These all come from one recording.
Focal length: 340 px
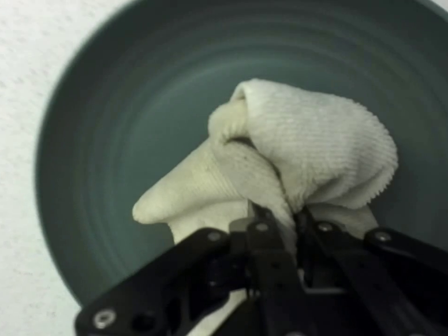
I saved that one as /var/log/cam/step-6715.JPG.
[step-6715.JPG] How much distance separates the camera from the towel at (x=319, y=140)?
5.3 inches
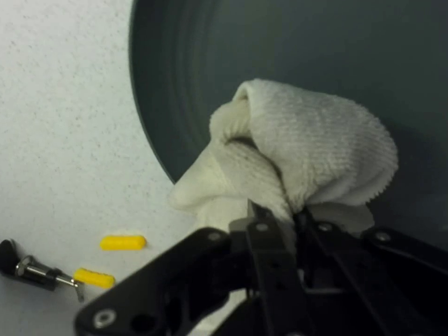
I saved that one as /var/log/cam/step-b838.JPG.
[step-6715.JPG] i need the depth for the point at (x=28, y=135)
8.6 inches
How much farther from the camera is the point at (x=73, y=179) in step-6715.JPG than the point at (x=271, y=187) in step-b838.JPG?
2.9 inches
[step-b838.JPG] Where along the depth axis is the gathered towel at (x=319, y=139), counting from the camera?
5.4 inches
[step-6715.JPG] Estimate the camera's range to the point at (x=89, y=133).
8.1 inches
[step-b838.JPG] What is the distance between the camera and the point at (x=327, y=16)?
7.4 inches
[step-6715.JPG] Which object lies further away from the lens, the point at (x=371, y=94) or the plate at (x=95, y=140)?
the plate at (x=95, y=140)
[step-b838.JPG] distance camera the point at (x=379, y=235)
4.8 inches
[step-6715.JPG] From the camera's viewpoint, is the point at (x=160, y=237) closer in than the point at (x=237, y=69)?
nope
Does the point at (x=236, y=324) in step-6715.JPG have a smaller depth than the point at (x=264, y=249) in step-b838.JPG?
yep
